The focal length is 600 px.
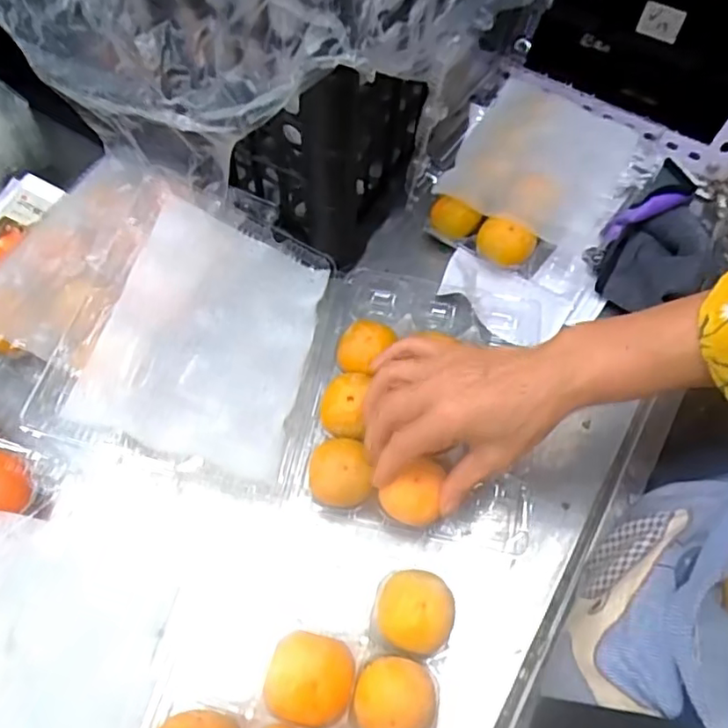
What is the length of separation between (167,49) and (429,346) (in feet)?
0.895

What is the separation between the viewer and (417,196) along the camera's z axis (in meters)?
0.558

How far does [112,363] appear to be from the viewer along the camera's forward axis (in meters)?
0.424

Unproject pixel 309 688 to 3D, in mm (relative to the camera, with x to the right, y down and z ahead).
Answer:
(-31, 189, 351)

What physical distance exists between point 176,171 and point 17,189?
173 mm

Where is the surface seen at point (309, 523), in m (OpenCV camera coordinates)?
(-0.041, 0.120, 0.453)

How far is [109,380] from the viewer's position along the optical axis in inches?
16.69

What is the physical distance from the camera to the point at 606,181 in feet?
1.959

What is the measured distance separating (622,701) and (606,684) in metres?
0.012

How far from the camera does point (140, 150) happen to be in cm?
51.0

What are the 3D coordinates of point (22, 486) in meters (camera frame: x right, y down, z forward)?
(-0.229, 0.082, 0.406)

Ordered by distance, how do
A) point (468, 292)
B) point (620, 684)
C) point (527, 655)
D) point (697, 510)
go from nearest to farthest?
point (620, 684), point (697, 510), point (527, 655), point (468, 292)

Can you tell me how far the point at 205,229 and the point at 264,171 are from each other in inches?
3.82

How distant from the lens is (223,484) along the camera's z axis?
439 mm

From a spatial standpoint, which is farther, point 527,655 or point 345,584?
point 345,584

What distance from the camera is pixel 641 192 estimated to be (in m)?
0.596

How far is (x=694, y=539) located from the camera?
0.312 m

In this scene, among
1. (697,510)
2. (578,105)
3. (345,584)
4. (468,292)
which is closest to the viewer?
(697,510)

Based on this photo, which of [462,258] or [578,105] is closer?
[462,258]

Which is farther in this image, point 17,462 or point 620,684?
point 17,462

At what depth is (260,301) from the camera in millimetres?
490

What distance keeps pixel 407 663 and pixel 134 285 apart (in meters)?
0.322

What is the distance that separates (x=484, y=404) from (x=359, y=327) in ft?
0.457
